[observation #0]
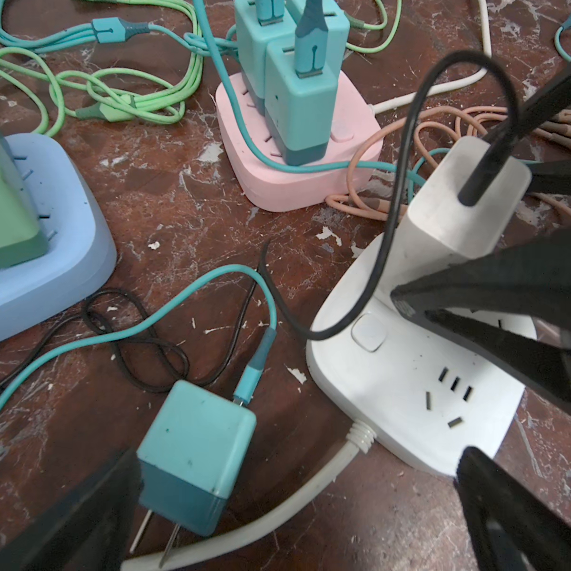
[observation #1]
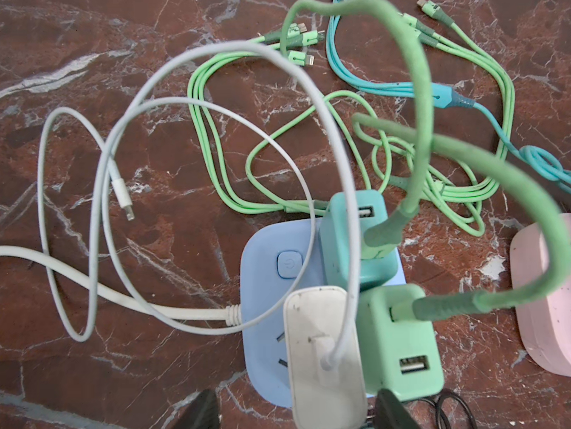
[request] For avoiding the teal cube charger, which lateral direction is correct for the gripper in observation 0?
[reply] right
